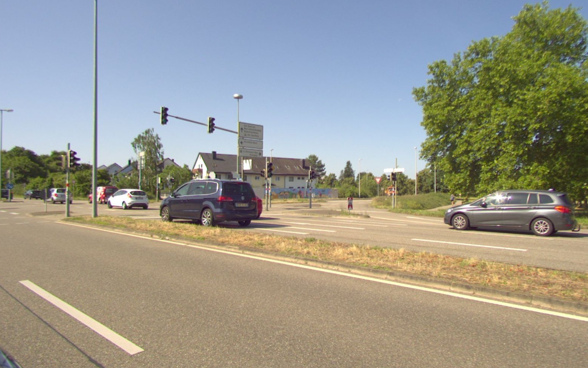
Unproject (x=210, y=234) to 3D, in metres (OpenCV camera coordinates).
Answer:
(-2.33, 1.36, 10.60)

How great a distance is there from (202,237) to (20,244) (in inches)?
193

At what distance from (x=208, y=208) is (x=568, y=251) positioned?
10.8 m

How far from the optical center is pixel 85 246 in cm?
952

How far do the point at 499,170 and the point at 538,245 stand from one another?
77.3 feet

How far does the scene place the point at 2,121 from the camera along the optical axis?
147 ft

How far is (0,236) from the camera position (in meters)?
12.1

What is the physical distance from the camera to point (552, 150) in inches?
1158

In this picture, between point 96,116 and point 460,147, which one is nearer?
point 96,116

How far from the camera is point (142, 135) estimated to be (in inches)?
2755

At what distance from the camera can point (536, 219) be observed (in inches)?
502

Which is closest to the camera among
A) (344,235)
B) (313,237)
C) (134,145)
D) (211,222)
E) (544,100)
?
(313,237)

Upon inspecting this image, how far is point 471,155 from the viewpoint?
27830 millimetres

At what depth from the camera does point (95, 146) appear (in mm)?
16865

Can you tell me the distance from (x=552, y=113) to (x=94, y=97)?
2603 centimetres

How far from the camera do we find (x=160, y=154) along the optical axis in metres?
74.6

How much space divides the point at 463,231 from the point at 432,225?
300cm

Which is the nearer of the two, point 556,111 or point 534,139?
point 556,111

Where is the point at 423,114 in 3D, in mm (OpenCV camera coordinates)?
(11463, -5951, 32709)

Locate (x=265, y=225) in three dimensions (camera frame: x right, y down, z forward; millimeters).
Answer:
(-1142, 1626, 15133)

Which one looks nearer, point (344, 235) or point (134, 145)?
point (344, 235)

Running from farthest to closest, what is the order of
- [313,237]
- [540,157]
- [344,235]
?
1. [540,157]
2. [344,235]
3. [313,237]

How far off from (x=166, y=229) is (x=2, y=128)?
1783 inches
